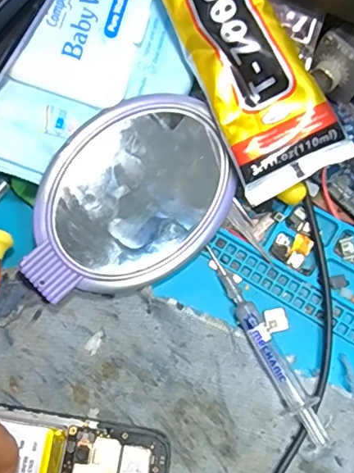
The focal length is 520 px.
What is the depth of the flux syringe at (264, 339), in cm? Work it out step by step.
Edges: (212, 255), (323, 447)
Actual span ≈ 10.6 cm
Span in pixels = √((323 − 212)² + (447 − 255)²) = 222 px
Distance from the camera = focal length × actual span / span in pixels = 520 × 10.6 / 222 = 24.8 cm
